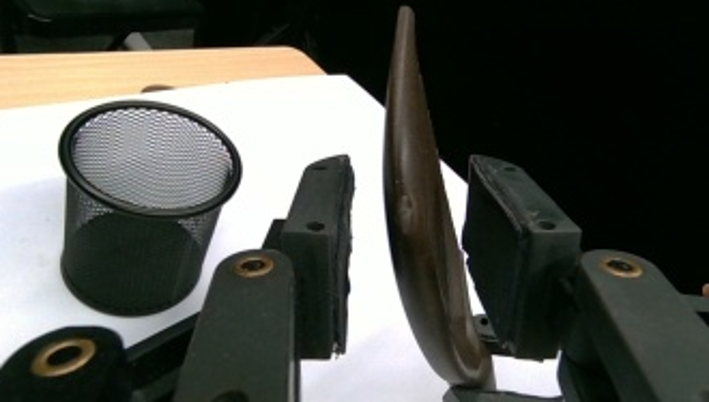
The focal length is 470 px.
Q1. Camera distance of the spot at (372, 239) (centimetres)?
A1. 42.4

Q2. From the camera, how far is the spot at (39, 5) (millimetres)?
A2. 858

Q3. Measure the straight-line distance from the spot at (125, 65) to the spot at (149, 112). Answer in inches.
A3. 10.0

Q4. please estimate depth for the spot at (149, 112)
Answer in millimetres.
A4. 278

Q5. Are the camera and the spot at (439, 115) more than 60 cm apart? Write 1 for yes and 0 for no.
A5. 1

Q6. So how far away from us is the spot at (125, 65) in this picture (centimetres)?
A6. 48.7

